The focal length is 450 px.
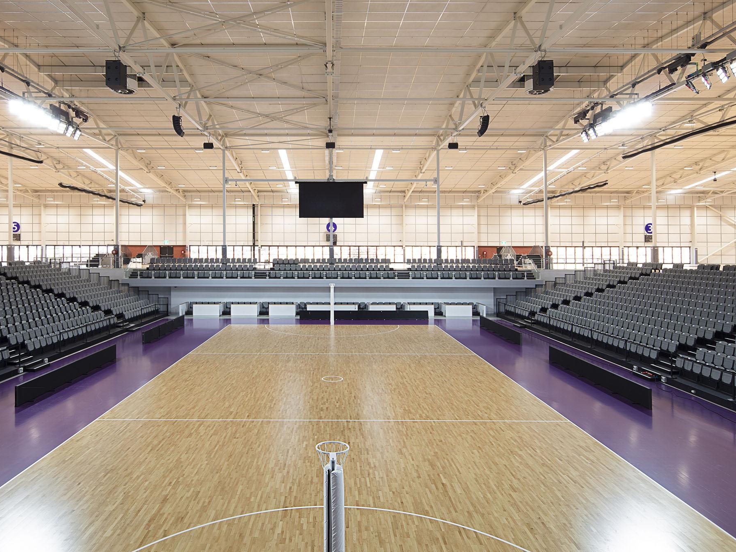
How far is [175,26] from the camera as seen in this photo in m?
11.4

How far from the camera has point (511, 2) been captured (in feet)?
35.9

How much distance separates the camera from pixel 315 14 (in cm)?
1097

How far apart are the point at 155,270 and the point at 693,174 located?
107 feet

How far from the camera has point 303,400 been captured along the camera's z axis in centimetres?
934

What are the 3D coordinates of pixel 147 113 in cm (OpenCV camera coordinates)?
(-876, -647, 1732)

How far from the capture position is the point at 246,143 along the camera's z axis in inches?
892

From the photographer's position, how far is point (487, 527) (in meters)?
4.98

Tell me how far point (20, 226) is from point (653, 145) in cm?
4140

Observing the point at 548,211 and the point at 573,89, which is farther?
the point at 548,211

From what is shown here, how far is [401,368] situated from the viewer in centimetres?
1241

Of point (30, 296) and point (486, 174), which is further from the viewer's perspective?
point (486, 174)

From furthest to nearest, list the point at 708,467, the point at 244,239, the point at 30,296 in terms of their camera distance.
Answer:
the point at 244,239
the point at 30,296
the point at 708,467

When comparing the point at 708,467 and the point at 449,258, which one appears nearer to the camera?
the point at 708,467

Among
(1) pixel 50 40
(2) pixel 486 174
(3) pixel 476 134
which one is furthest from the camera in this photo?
(2) pixel 486 174

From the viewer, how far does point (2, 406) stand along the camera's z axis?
8.51 metres

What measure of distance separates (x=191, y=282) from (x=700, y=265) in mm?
21787

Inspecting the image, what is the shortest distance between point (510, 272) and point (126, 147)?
20.2 metres

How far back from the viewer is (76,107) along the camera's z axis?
14854mm

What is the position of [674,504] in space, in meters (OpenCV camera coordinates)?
(3.56, 2.68, 5.64)

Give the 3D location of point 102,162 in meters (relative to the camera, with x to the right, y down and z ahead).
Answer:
(-15.24, -6.52, 24.76)

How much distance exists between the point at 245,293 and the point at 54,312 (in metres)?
9.96

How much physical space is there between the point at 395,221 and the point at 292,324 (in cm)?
1882
